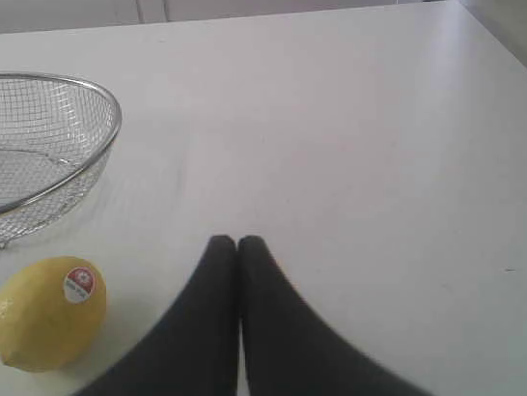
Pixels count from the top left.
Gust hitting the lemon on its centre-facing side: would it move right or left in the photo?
left
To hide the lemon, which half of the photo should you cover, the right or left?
left
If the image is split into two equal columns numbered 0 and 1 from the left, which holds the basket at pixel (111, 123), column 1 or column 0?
column 0
